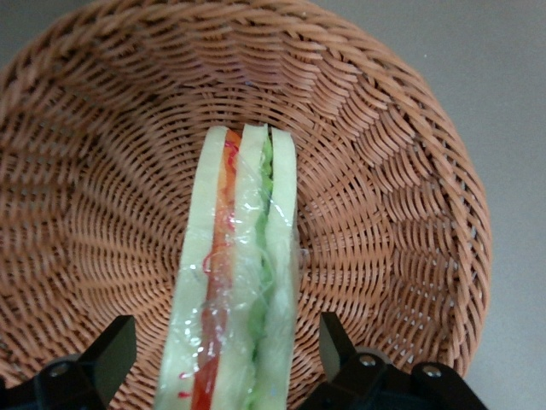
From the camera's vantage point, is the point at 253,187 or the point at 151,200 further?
the point at 151,200

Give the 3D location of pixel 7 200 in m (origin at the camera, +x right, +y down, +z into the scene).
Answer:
(-0.151, -0.005, 0.185)

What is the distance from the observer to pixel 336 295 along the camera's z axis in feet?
0.71

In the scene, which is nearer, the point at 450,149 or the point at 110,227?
the point at 450,149

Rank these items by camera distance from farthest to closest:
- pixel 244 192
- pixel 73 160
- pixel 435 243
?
pixel 73 160
pixel 435 243
pixel 244 192

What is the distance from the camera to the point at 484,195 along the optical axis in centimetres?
16.1

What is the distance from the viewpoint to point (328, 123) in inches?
7.91

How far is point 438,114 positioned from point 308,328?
0.15 m

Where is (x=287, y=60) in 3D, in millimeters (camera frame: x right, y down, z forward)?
(6, -77, 170)

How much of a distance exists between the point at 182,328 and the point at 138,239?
0.322 feet

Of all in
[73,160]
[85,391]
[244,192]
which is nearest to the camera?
[85,391]

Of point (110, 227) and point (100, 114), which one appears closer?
point (100, 114)

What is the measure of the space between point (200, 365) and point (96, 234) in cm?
12.4

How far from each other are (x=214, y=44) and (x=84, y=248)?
0.501ft

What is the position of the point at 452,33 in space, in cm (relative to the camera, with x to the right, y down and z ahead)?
(10.6, -10.6, 19.8)

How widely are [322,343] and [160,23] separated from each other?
0.16 meters

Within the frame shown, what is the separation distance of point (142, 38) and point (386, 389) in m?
0.18

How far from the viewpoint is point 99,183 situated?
8.27 inches

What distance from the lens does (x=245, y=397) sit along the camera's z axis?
14.3 centimetres

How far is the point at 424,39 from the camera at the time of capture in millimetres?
199

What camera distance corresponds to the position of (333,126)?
199 millimetres

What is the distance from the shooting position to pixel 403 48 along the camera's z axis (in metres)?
0.20

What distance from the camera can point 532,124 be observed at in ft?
0.67
